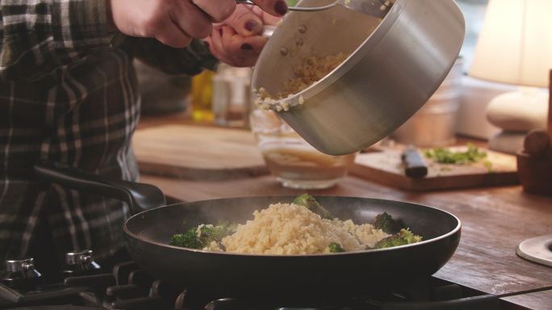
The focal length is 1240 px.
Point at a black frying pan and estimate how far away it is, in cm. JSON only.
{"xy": [268, 266], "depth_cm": 101.0}
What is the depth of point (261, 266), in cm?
101.0
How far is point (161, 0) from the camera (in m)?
1.104
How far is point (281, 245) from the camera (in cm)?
106.1
